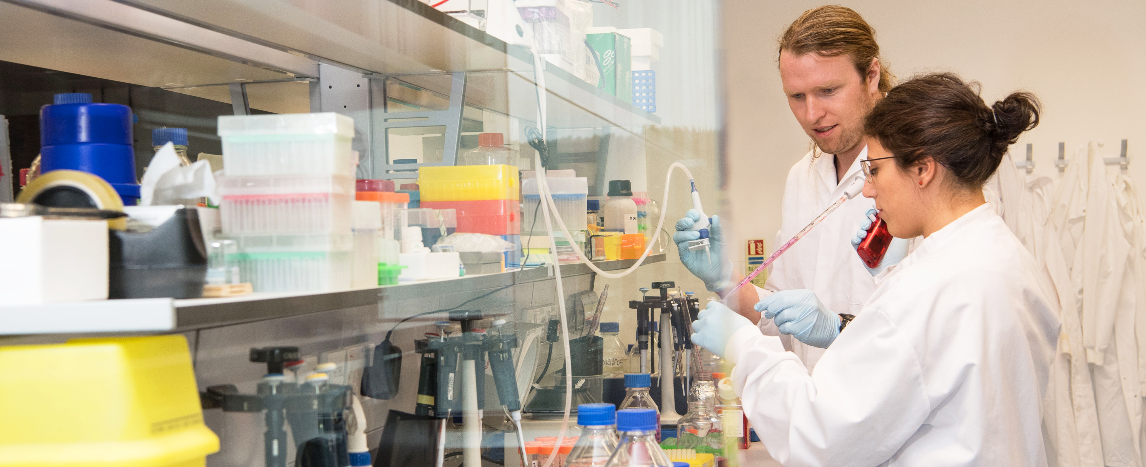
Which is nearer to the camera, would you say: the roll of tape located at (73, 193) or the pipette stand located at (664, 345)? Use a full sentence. From the camera's viewpoint, the closer of the roll of tape located at (73, 193) and the pipette stand located at (664, 345) is the roll of tape.
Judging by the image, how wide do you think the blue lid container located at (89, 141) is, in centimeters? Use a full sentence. The real width of the blue lid container located at (89, 141) is roughly 9.7 centimeters.
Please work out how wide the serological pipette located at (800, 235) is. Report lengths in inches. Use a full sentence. The width of the serological pipette located at (800, 235) is 0.4 inches.
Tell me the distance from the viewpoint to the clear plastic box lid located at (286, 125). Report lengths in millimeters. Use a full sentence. The distance from the camera to the clear plastic box lid located at (286, 125) is 945 millimeters.
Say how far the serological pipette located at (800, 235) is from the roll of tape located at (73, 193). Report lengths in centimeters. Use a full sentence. The segment joining the serological pipette located at (800, 235) and the roll of tape located at (73, 193) has a length of 118.7 centimeters.
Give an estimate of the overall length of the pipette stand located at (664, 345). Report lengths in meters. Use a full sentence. The maximum extent of the pipette stand located at (664, 345) is roughly 0.262 meters.
